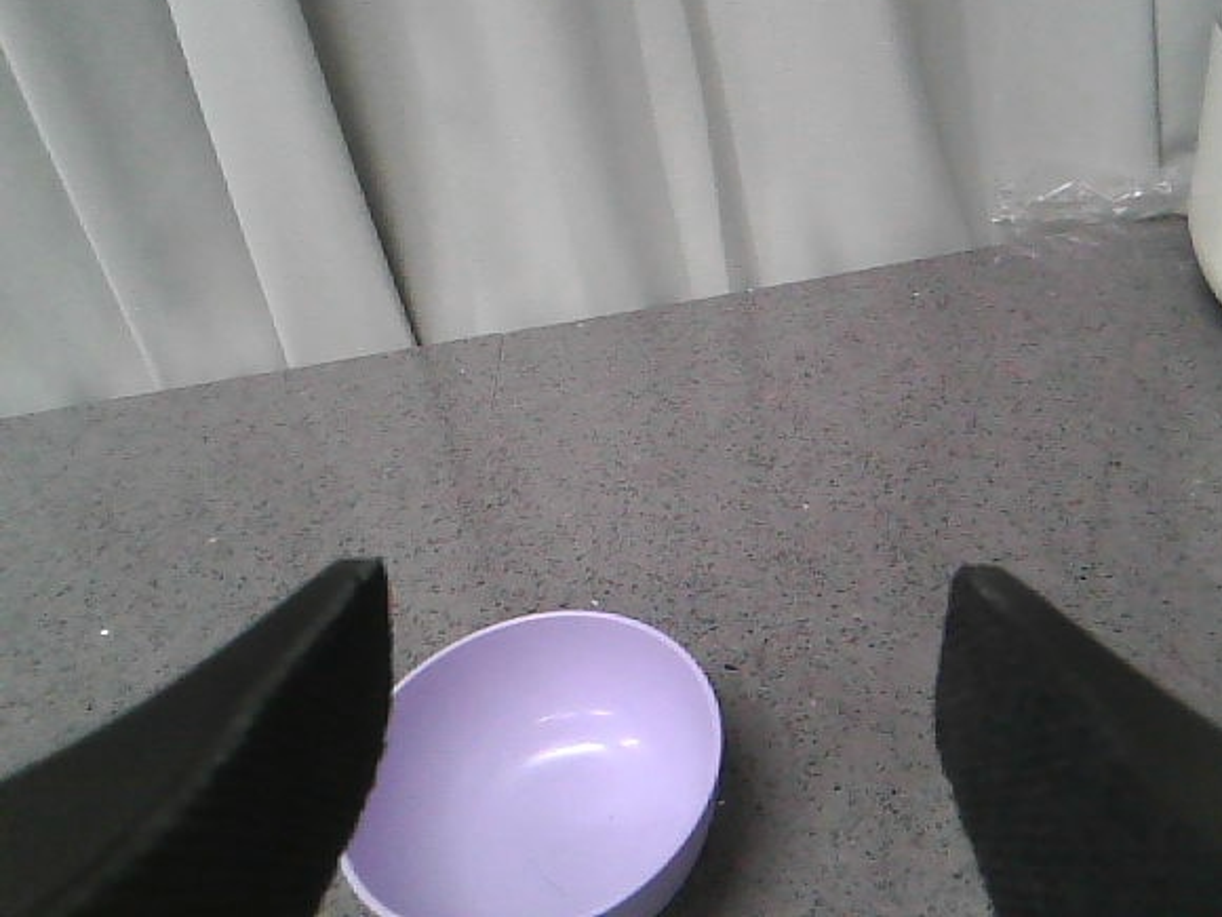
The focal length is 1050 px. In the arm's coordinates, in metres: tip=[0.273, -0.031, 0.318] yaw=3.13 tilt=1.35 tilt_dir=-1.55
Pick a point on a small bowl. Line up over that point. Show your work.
Small bowl: at (544, 789)
Going straight down, the gripper lands: below the picture
Error right in the picture: about -0.079 m
Error up in the picture: about 0.163 m
Picture right, in the arm's axes = (cos(yaw), sin(yaw)) = (cos(3.13), sin(3.13)) = (-1.000, 0.012)
Picture up, in the arm's axes = (-sin(yaw), cos(yaw)) = (-0.012, -1.000)
Move = error right * picture right + error up * picture up = -0.079 * (-1.000, 0.012) + 0.163 * (-0.012, -1.000) = (0.077, -0.164) m
Target = tip + move = (0.273, -0.031) + (0.077, -0.164) = (0.350, -0.195) m
Length of the move = sqrt(0.077^2 + (-0.164)^2) = 0.181 m
Lined up before the move (within 0.02 m)? 0.181 >= 0.02, so no
